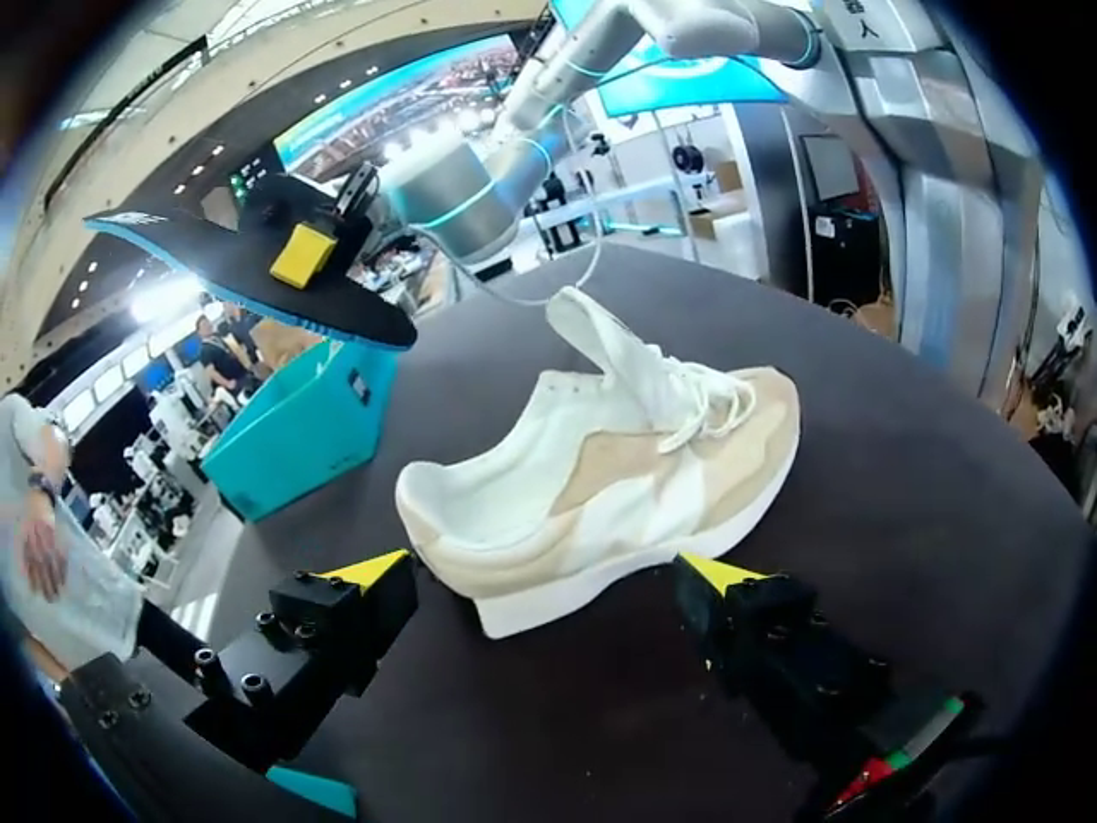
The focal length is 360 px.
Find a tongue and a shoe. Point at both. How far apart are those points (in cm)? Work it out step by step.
Tongue: at (635, 367), depth ≈ 15.4 cm
Shoe: at (653, 458), depth ≈ 17.5 cm
Gap in the image plane ≈ 4.5 cm
Depth gap = 17.5 - 15.4 = 2.1 cm
Distance = sqrt(gap in the image plane^2 + depth gap^2) = sqrt(4.5^2 + 2.1^2) = 5.0 cm
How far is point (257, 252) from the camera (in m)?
0.132
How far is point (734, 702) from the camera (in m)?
0.130
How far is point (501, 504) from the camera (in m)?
0.206
